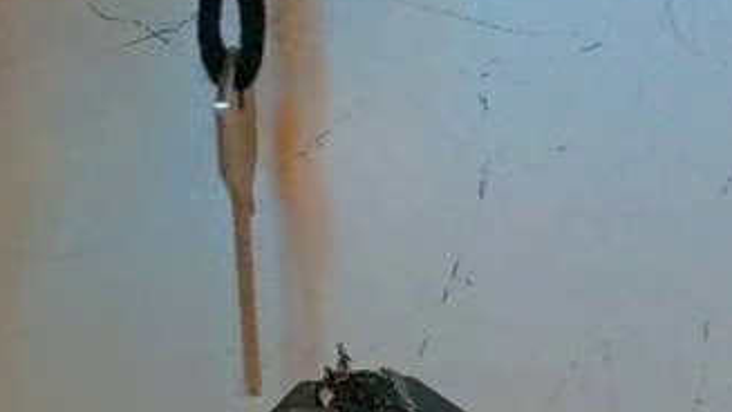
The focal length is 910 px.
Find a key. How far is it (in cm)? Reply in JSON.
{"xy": [233, 106], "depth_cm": 13.0}
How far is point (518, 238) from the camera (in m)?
0.118
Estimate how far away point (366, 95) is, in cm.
12.3
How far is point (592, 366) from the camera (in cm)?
11.7
